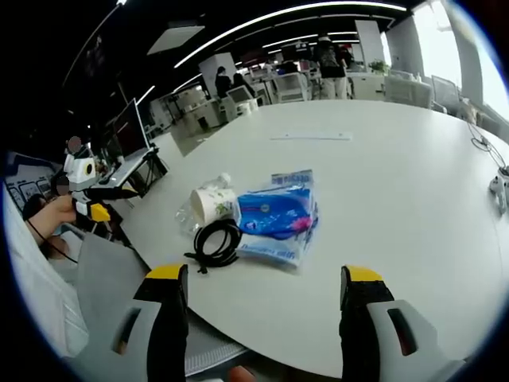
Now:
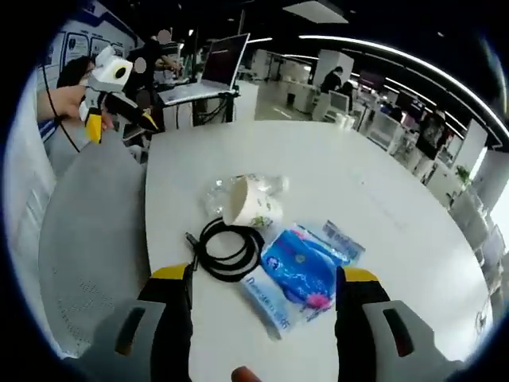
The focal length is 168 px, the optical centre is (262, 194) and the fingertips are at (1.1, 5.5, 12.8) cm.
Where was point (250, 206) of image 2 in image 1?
[206, 202]
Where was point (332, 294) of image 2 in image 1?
[309, 213]
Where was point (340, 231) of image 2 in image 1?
[286, 173]
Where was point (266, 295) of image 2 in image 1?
[261, 247]
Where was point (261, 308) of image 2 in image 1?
[264, 255]
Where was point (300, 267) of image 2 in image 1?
[270, 213]
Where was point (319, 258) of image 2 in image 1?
[278, 197]
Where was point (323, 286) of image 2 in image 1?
[297, 212]
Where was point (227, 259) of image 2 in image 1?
[221, 248]
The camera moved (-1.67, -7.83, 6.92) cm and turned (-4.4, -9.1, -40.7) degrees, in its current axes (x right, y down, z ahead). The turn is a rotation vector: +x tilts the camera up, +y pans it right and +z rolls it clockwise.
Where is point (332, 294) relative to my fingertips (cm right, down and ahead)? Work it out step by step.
In image 1: (309, 213)
Lens distortion: too large to triangulate
Estimated depth ≈ 20.0 cm
Right of the camera ≈ 10.2 cm
Down from the camera ≈ 14.8 cm
From the fingertips = (right, down, depth) - fingertips = (10.2, 14.8, 20.0) - (1.1, 5.5, 12.8) = (9.1, 9.3, 7.2) cm
Would the fingertips close on that exact spot? no
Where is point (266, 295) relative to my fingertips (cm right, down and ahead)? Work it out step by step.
In image 1: (261, 247)
Lens distortion: too large to triangulate
Estimated depth ≈ 19.9 cm
Right of the camera ≈ 0.5 cm
Down from the camera ≈ 13.8 cm
From the fingertips = (right, down, depth) - fingertips = (0.5, 13.8, 19.9) - (1.1, 5.5, 12.8) = (-0.6, 8.3, 7.1) cm
Would the fingertips close on that exact spot? no
